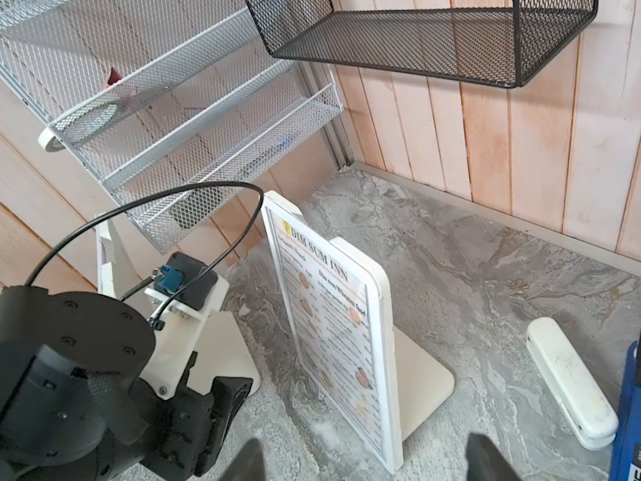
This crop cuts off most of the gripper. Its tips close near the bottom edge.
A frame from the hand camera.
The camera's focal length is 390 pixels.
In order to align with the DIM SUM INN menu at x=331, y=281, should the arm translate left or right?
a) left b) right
a)
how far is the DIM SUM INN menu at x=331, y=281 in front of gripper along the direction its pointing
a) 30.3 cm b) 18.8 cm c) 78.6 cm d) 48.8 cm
b)
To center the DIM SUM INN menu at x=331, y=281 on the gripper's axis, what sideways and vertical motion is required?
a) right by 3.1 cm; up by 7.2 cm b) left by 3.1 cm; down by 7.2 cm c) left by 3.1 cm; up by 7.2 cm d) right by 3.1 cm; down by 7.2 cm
b)
